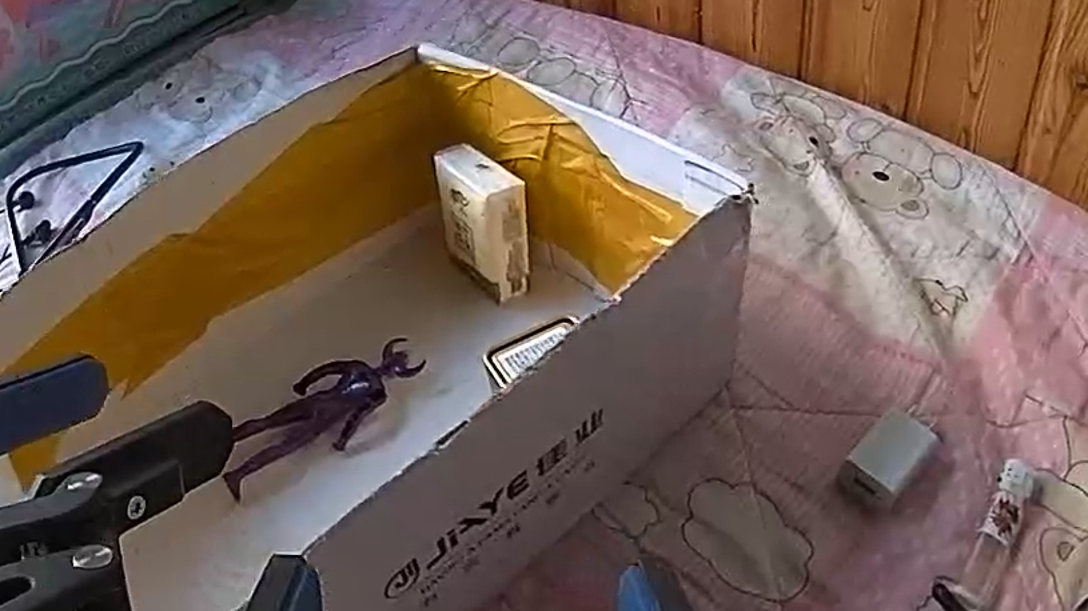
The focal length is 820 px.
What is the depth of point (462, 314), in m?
0.46
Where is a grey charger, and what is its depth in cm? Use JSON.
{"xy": [889, 462], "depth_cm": 33.0}
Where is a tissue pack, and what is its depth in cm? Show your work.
Location: (485, 238)
Endpoints: (475, 148), (499, 300)
Span in pixels = sqrt((499 - 475)**2 + (300 - 148)**2) = 154 px
True span ~ 8.3 cm
Distance from the camera = focal length * true span / span in pixels = 820 * 8.3 / 154 = 44.2 cm
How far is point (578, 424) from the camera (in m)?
0.30
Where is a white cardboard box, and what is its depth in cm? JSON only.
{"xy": [576, 448], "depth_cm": 30.7}
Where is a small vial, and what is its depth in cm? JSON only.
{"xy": [1003, 515], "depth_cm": 31.0}
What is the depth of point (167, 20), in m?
0.81
